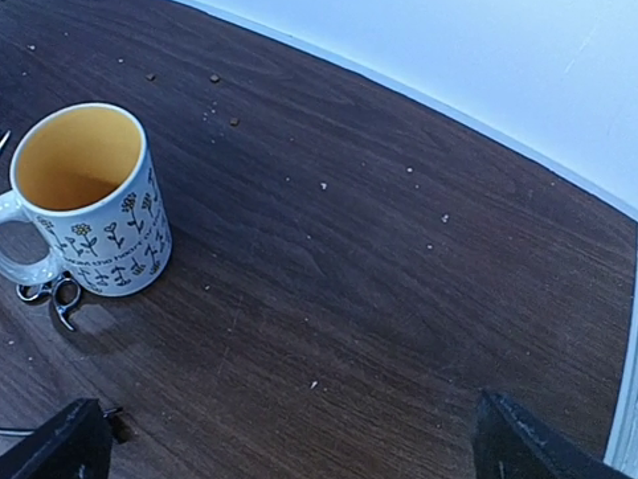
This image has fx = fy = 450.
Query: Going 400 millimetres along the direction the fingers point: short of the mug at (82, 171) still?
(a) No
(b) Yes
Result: a
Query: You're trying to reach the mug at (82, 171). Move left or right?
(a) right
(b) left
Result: b
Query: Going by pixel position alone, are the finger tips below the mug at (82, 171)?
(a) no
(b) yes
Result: b
